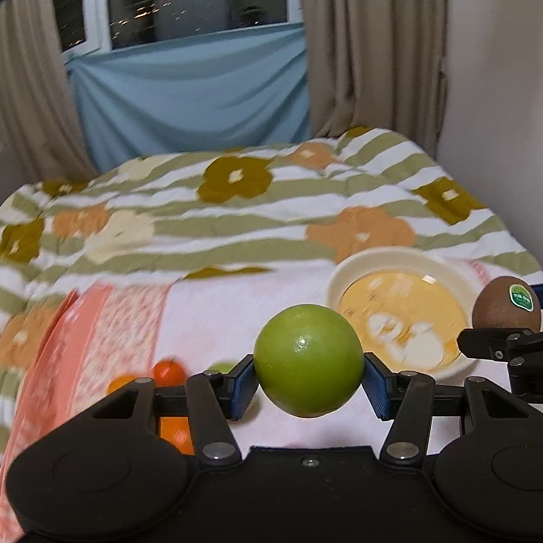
Compute the depth of the kiwi at 507,304 in camera coordinates. Report lengths in centimetres. Format: JSON -> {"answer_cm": 15.8}
i wonder if the green apple at 307,353 is wider than 10cm
Format: JSON -> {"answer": false}
The plate or the green apple at 307,353: which one is nearer the camera? Format: JSON -> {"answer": "green apple"}
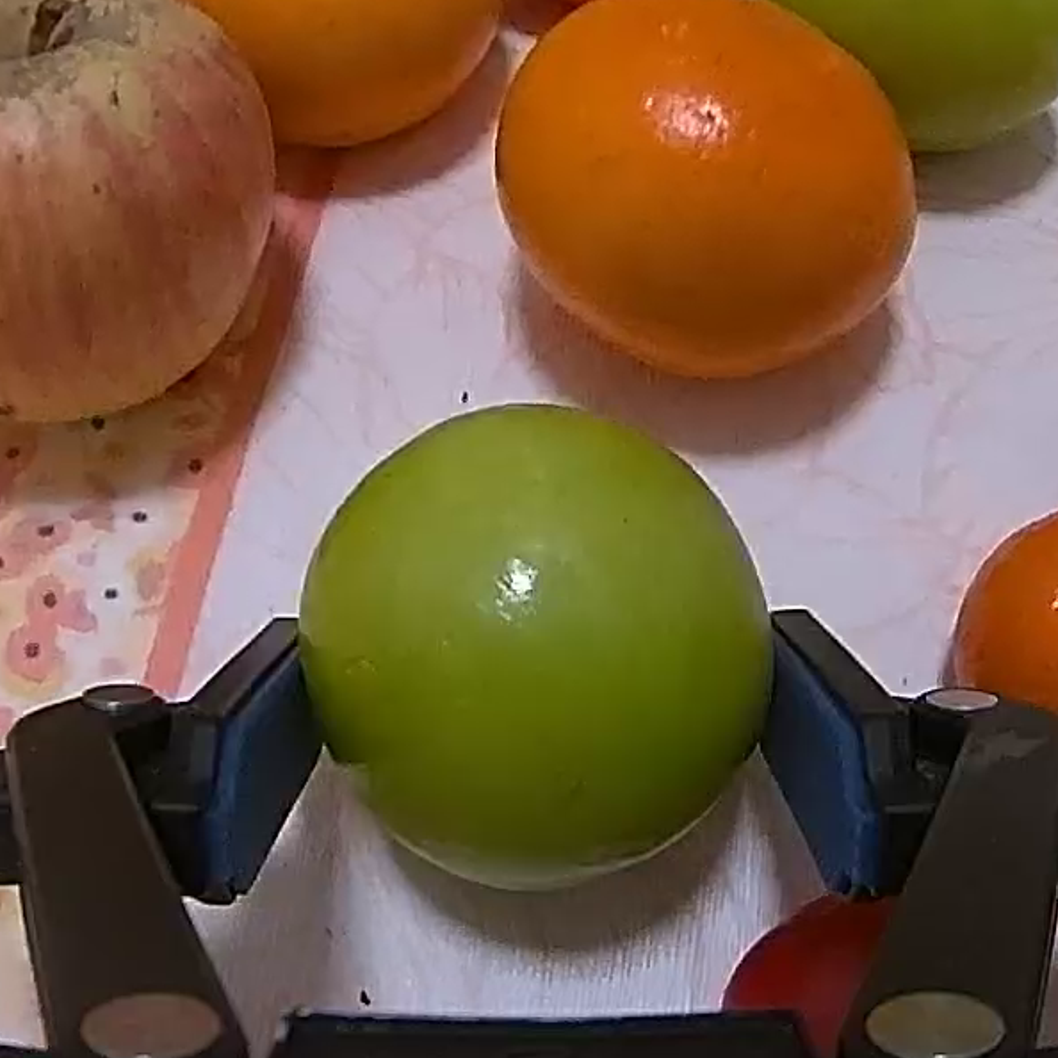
Compute the depth of the green apple at 529,615 in camera coordinates. Report lengths in centimetres. Format: JSON -> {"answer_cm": 12.1}
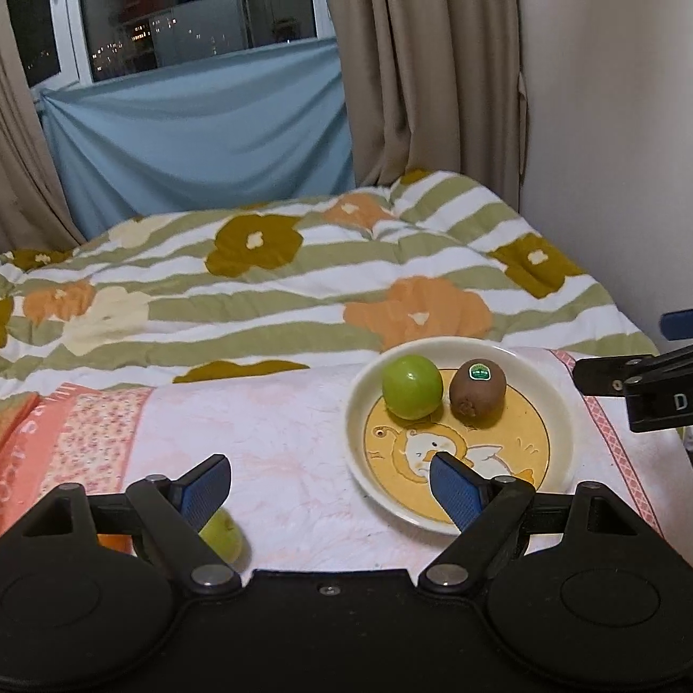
Compute the depth of the green apple at 411,383 in camera coordinates. Report lengths in centimetres. Format: JSON -> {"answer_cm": 31.6}
